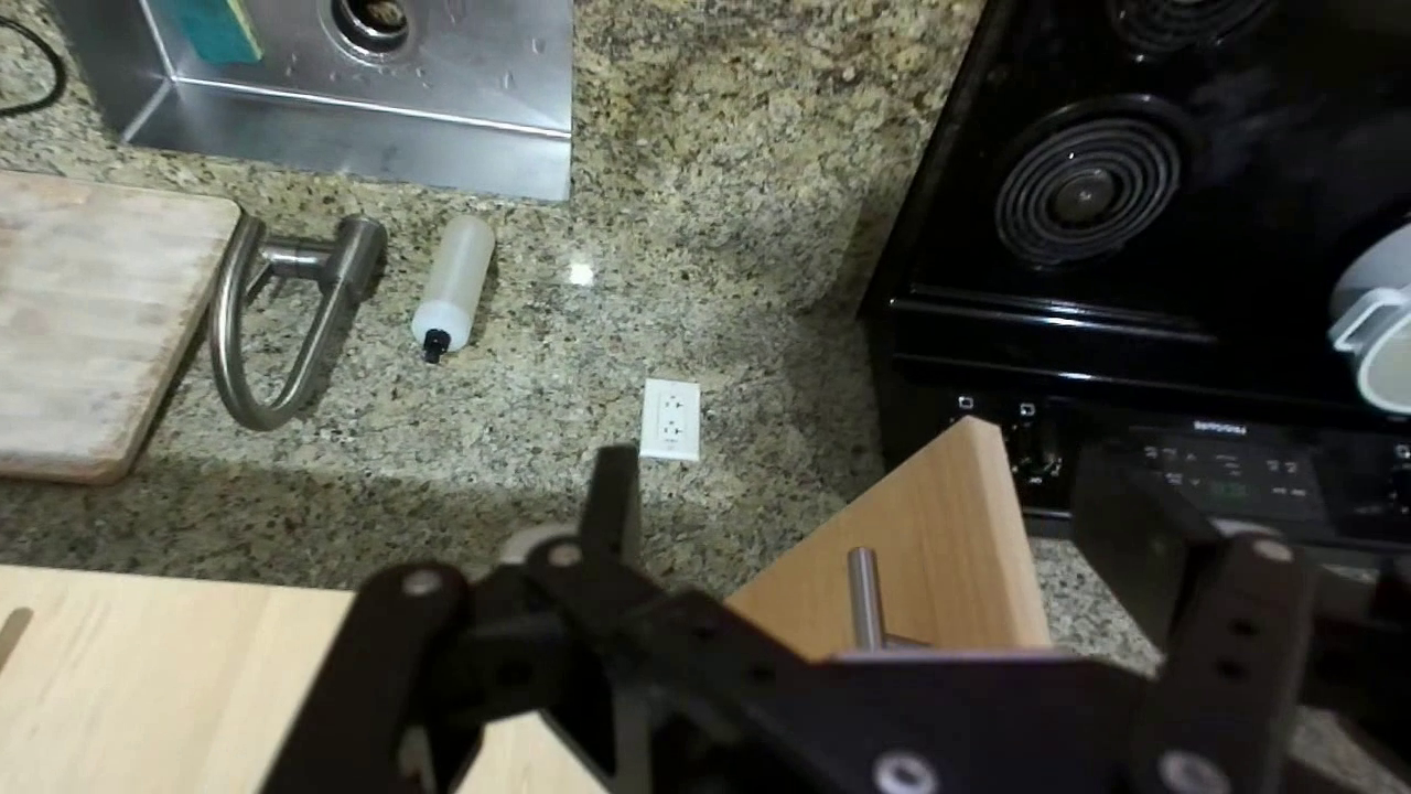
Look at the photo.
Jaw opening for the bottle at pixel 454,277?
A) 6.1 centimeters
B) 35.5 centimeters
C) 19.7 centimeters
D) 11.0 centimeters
A) 6.1 centimeters
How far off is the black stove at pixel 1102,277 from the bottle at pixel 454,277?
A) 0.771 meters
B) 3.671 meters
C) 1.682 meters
A) 0.771 meters
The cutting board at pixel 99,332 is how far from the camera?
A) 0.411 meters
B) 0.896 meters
B) 0.896 meters
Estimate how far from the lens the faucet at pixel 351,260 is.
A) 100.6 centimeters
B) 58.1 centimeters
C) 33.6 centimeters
A) 100.6 centimeters
